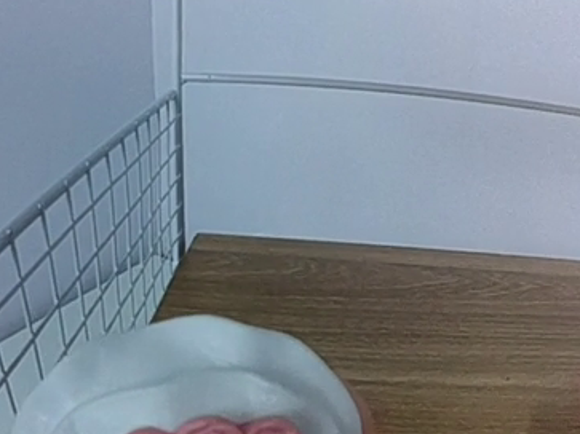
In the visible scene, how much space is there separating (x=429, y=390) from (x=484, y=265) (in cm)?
9.0

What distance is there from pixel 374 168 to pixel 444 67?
137 mm

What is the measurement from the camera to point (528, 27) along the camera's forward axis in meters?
0.452

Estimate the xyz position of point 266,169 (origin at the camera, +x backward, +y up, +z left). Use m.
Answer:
(-0.659, 0.057, 0.028)

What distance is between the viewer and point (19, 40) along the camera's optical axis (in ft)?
1.619

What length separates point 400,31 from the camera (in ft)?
1.685

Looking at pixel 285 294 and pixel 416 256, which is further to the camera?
pixel 416 256

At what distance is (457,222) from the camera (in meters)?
0.568

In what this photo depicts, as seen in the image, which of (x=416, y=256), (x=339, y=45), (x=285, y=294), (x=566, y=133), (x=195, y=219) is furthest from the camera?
(x=195, y=219)

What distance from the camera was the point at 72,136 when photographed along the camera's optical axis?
59.1 cm

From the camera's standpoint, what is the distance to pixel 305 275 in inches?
8.41

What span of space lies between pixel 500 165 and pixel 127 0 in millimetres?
461

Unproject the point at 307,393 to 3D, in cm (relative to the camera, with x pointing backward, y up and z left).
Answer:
(-8.0, -2.6, -0.3)

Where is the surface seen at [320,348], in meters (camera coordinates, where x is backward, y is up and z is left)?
(-0.171, -0.041, -0.010)

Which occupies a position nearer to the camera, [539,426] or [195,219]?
[539,426]

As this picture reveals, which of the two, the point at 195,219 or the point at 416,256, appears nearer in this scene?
the point at 416,256

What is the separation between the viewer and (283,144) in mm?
635

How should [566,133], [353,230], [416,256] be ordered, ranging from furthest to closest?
[353,230]
[566,133]
[416,256]

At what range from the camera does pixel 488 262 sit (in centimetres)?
23.1

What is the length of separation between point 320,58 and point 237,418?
1.752 ft

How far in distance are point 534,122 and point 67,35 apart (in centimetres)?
48.9

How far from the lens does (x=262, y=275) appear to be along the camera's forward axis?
0.696 ft

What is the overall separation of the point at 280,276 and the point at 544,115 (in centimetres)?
38.4
